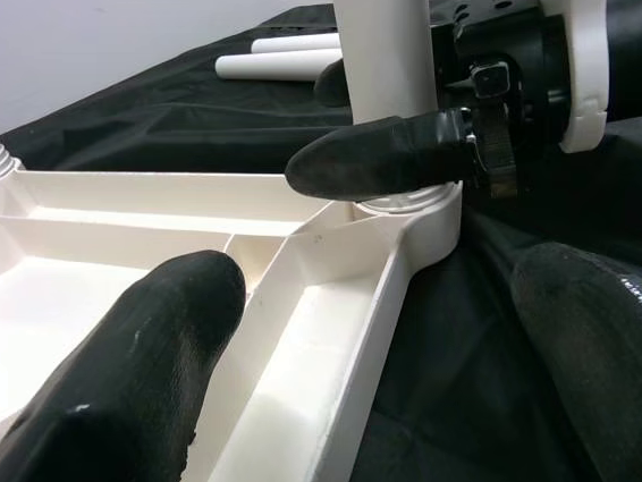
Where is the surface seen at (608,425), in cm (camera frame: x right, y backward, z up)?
(4.4, -6.8, -2.9)

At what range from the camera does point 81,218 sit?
12.37 inches

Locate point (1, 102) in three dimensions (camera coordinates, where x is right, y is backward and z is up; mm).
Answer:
(-325, -480, 141)

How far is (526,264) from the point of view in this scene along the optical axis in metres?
0.094

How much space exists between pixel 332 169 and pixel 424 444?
0.105 metres

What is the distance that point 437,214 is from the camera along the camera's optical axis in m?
0.200

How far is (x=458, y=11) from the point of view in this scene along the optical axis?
168 mm

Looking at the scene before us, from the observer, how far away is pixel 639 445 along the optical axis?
0.204 ft

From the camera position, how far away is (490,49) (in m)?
0.149

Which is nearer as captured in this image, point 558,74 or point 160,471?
point 160,471

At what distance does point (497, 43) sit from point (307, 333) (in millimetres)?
136

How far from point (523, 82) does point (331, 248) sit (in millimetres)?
108

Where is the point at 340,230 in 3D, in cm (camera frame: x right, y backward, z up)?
(0.9, -20.8, 0.5)

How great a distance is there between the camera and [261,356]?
0.639 ft

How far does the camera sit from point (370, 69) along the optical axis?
176mm

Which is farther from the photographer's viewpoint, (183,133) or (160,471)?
(183,133)

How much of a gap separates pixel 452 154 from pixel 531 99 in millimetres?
31

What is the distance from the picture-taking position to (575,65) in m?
0.138

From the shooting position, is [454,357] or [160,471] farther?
[454,357]

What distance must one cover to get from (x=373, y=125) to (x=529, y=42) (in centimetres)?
5.6

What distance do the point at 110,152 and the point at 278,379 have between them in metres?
0.258

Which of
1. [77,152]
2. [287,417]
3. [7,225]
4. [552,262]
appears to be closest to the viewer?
[552,262]

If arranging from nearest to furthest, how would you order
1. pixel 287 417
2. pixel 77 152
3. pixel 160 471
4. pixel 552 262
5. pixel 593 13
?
pixel 160 471
pixel 552 262
pixel 593 13
pixel 287 417
pixel 77 152
